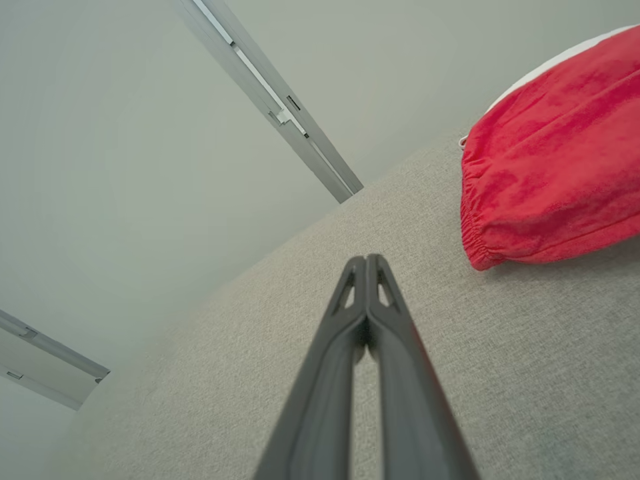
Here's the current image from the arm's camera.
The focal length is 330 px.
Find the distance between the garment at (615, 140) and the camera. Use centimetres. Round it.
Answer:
15 centimetres.
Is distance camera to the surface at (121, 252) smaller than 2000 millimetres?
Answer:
Yes.
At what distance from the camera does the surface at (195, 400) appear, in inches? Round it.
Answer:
14 inches.
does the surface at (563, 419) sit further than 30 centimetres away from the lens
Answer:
No.
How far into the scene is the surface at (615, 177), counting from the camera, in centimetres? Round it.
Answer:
14 centimetres.
